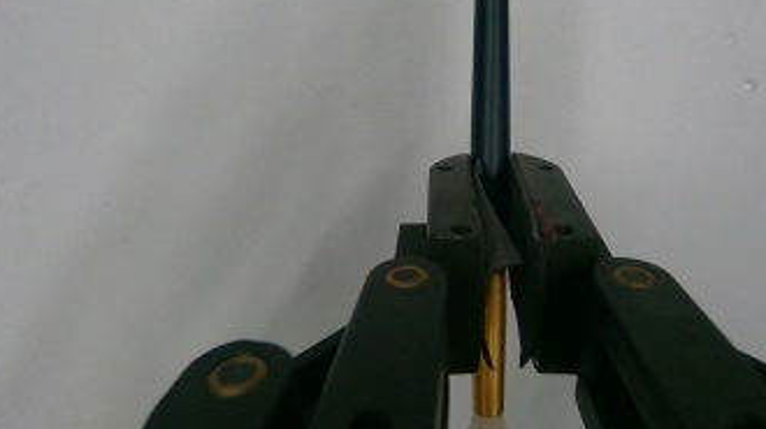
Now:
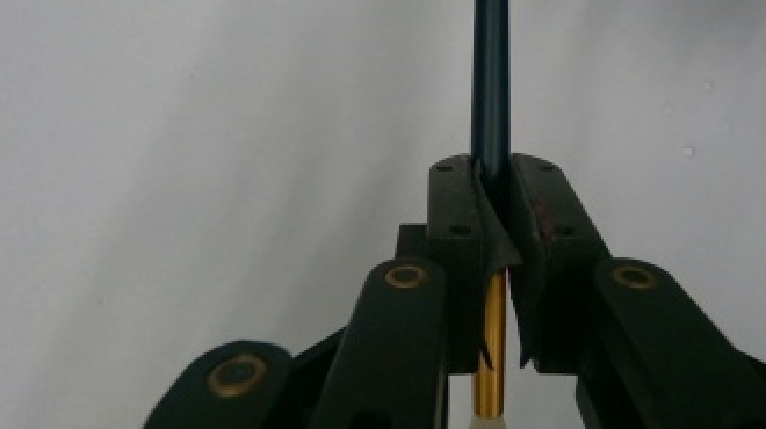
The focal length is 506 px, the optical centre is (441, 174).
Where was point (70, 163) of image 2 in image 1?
[84, 53]
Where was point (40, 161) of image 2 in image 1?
[51, 48]
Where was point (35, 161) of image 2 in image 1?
[45, 48]
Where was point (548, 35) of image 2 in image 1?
out of view
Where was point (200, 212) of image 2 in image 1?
[221, 115]
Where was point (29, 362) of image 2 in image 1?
[17, 266]
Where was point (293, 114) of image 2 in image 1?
[330, 18]
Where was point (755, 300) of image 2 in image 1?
out of view
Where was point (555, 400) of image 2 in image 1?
hidden
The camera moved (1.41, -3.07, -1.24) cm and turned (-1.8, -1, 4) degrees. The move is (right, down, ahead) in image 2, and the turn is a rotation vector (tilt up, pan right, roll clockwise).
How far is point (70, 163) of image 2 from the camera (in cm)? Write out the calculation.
Match in image 1: (84, 53)
Lens distortion: small
Without the rotation = (84, 53) rotated by (1.8, 1, -4) degrees = (87, 63)
Shift in y = 63 - 163 = -100 px
Pixels from centre = 63 - 174 = -111 px
Depth = (focal length * move down - pixels from centre * move ahead) / shift = (506 * (-3.07) - (-111) * (-1.24)) / (-100) = (-1553.42 - 137.64) / (-100) = -1691.06 / (-100) = 16.9 cm
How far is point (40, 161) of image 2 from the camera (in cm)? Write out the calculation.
Match in image 1: (51, 48)
Lens distortion: small
Without the rotation = (51, 48) rotated by (1.8, 1, -4) degrees = (54, 60)
Shift in y = 60 - 161 = -101 px
Pixels from centre = 60 - 174 = -114 px
Depth = (focal length * move down - pixels from centre * move ahead) / shift = (506 * (-3.07) - (-114) * (-1.24)) / (-101) = (-1553.42 - 141.36) / (-101) = -1694.78 / (-101) = 16.8 cm
